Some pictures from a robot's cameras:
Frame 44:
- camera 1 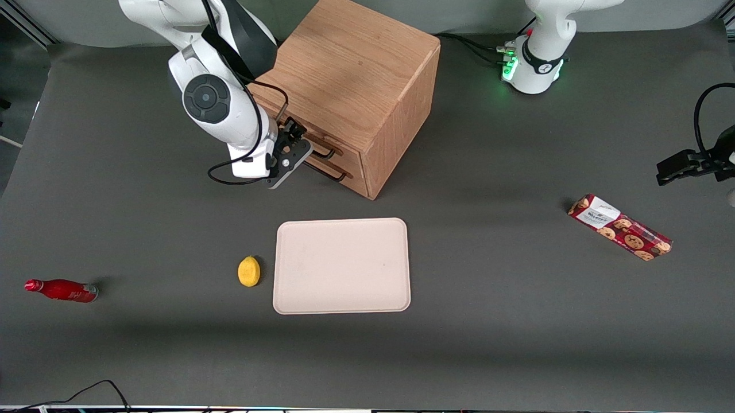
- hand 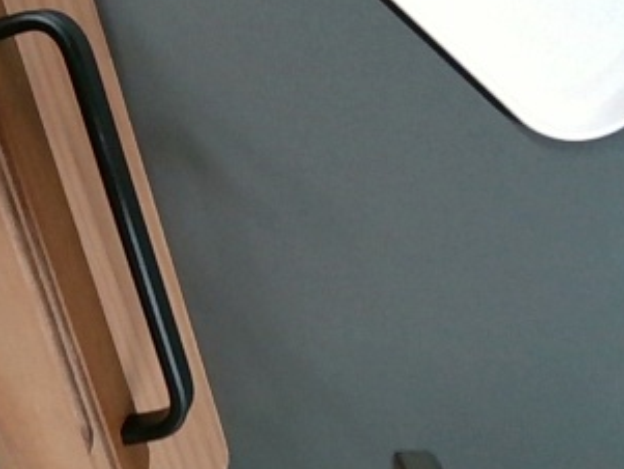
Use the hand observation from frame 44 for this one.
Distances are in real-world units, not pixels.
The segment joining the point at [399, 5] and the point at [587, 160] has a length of 11.6 centimetres.
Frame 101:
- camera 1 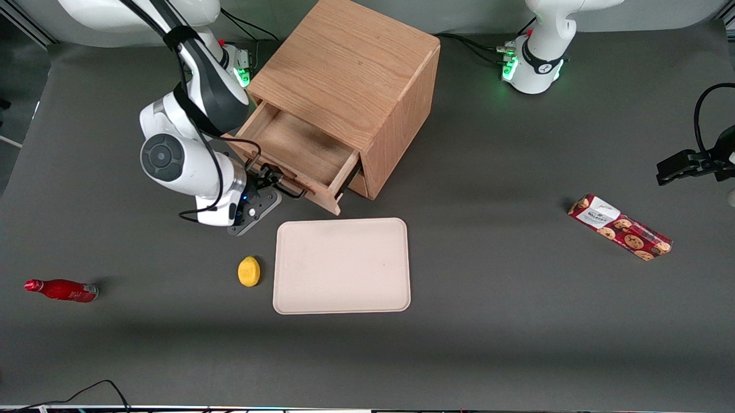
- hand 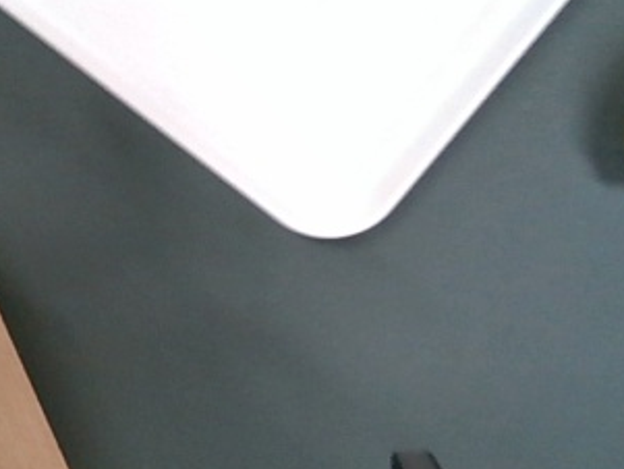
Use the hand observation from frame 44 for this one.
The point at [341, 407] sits 45.2 centimetres from the camera.
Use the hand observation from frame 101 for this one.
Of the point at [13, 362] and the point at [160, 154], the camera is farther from the point at [160, 154].
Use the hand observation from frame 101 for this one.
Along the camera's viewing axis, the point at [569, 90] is 35.1 centimetres out.
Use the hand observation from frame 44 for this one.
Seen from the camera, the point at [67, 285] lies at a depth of 29.0 centimetres.
